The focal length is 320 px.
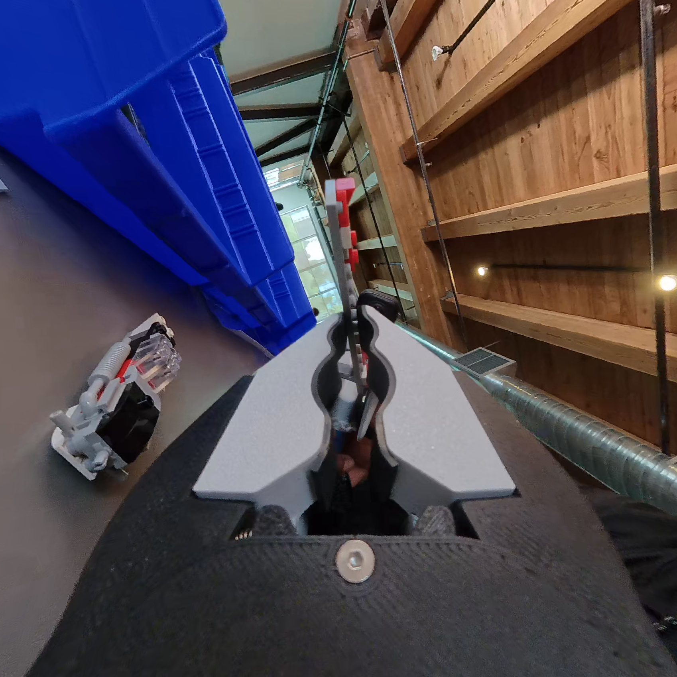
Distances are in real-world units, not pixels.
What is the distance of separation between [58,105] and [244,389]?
13.2 cm

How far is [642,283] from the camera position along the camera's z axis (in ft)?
8.13

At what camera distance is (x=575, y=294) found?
3.12 metres

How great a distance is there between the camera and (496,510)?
2.31 inches

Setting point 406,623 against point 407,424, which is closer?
point 406,623

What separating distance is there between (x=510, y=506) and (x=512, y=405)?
12.160 feet

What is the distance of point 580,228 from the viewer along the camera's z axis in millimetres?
2821

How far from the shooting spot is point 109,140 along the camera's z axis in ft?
0.44

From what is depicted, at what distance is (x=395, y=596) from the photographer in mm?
45

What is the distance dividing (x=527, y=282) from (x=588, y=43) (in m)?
2.12

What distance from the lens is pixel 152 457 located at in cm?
15.0

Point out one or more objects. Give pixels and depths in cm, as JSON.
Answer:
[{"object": "large blue bin", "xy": [116, 128], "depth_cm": 13.1}, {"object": "long grey lego plate", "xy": [339, 227], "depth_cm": 10.8}, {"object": "dark table", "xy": [33, 293], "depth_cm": 12.5}]

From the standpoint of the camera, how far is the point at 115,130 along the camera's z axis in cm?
13.1

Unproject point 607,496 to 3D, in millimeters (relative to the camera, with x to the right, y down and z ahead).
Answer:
(317, 187, 354)

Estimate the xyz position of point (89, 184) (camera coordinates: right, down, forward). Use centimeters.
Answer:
(-12.0, -7.4, 16.5)

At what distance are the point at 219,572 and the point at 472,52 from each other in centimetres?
459.5

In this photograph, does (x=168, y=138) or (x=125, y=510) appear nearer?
(x=125, y=510)

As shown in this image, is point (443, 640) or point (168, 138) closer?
point (443, 640)
